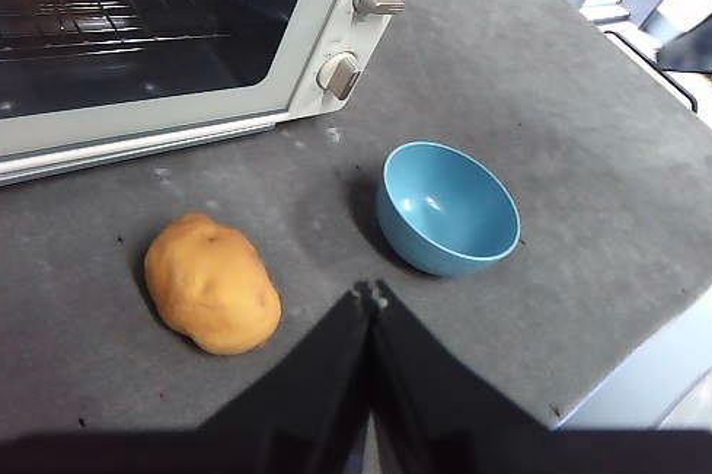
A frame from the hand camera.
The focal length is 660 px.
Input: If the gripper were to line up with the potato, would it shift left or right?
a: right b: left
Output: b
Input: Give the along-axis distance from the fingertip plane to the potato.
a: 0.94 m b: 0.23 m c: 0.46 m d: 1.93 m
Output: b
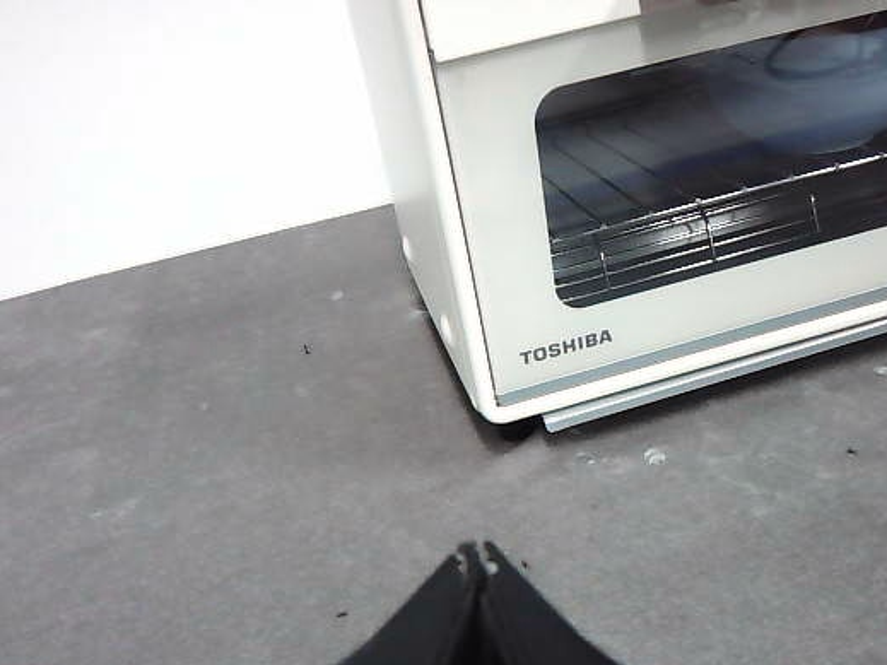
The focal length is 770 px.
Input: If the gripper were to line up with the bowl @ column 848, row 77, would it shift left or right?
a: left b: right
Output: b
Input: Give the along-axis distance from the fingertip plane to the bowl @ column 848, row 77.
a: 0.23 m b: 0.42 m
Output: a
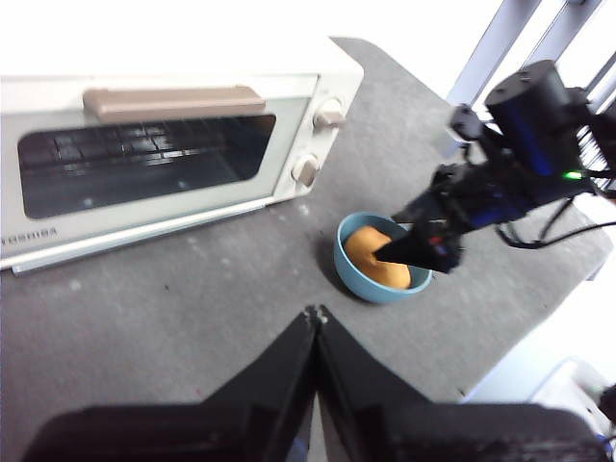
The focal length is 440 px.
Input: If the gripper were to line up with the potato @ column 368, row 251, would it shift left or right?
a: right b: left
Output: a
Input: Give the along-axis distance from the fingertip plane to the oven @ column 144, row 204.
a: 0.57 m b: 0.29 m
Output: b
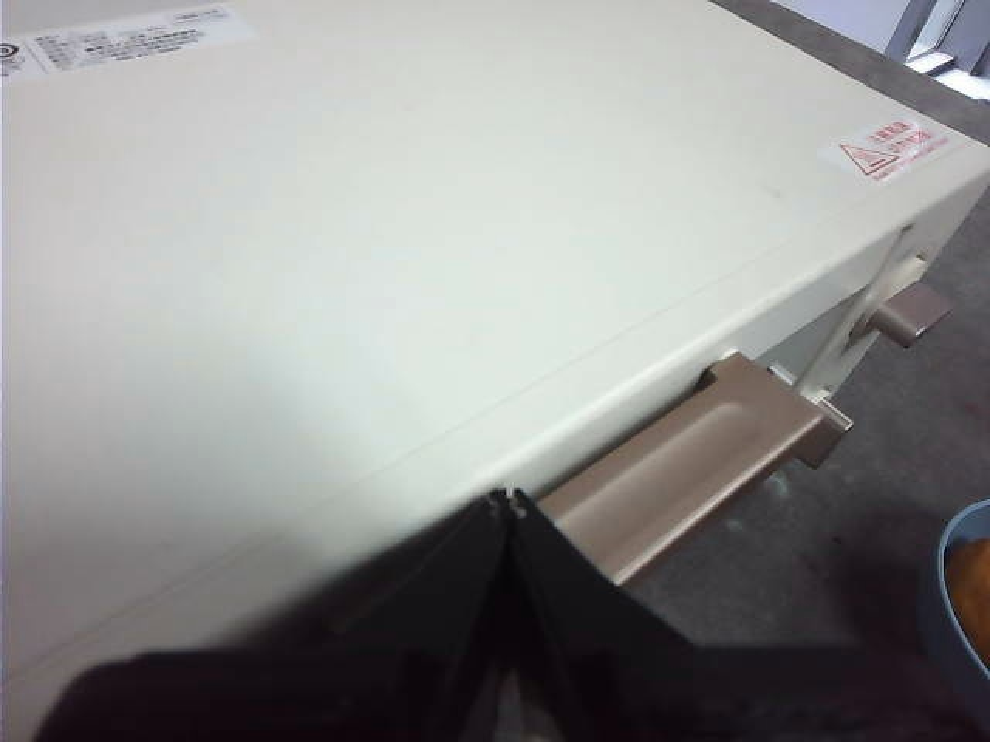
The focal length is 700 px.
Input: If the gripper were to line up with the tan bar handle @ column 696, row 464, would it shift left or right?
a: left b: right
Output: b
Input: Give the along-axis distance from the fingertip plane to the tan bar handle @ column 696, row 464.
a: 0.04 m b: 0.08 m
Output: a
